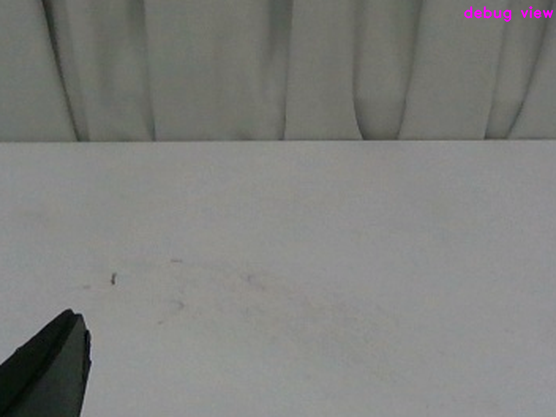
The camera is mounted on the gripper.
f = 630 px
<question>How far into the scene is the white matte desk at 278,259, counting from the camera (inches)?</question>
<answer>Approx. 20.8 in</answer>
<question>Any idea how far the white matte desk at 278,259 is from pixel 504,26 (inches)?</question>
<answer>Approx. 12.2 in</answer>
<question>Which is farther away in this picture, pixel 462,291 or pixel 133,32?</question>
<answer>Pixel 133,32</answer>
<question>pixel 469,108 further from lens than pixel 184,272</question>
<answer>Yep</answer>
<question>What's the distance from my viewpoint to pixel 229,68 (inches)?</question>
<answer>Approx. 23.6 in</answer>
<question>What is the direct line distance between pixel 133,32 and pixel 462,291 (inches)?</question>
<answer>Approx. 14.7 in</answer>
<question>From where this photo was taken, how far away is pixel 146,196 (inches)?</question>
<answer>Approx. 23.5 in</answer>
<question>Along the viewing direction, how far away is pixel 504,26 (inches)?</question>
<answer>Approx. 23.2 in</answer>
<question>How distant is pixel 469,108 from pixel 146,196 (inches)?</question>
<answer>Approx. 12.9 in</answer>
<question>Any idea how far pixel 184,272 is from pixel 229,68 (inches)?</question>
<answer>Approx. 8.2 in</answer>
